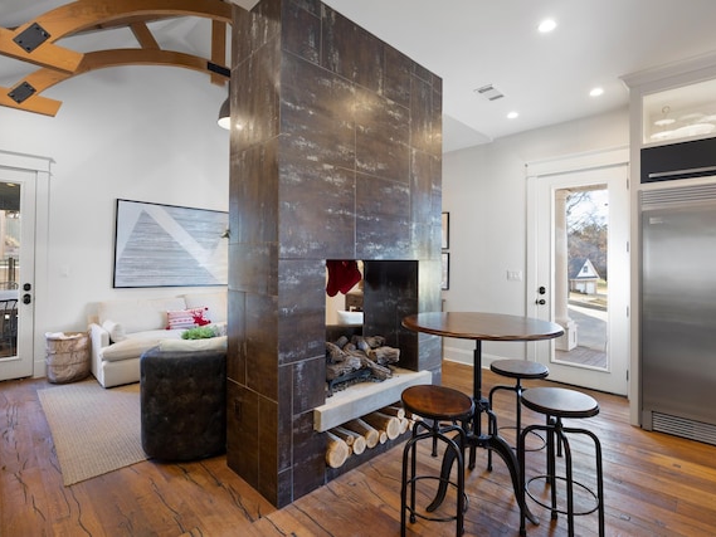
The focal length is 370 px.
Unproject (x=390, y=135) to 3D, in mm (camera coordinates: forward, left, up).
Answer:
(2656, -237, 963)

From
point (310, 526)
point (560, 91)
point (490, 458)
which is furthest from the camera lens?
point (560, 91)

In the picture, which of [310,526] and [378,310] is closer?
[310,526]

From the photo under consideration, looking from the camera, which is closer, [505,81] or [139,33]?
[505,81]

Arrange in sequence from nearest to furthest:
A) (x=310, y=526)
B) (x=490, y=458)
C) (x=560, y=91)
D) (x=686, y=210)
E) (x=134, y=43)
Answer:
(x=310, y=526)
(x=490, y=458)
(x=686, y=210)
(x=560, y=91)
(x=134, y=43)

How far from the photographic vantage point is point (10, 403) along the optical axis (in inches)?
136

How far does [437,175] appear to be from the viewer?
3106mm

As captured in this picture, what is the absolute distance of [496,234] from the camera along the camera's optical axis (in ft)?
15.6

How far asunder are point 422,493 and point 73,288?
4608 millimetres

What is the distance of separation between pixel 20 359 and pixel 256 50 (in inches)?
173

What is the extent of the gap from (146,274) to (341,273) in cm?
334

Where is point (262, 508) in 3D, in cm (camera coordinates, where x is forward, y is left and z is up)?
(200, 52, -130)

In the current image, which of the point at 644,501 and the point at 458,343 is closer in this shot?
the point at 644,501

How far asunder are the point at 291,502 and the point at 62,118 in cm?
492

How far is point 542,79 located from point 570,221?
168 centimetres

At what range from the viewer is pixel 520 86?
11.1ft

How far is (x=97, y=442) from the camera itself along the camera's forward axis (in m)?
2.73

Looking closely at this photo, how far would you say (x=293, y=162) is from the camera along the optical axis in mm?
2050

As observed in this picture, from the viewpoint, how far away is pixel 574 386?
4.14 m

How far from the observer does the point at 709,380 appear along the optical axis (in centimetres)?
274

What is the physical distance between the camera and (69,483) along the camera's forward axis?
2.21m

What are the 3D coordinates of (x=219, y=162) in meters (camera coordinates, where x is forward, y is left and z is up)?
(5.72, 2.15, 1.64)

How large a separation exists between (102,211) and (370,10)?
4.11 meters
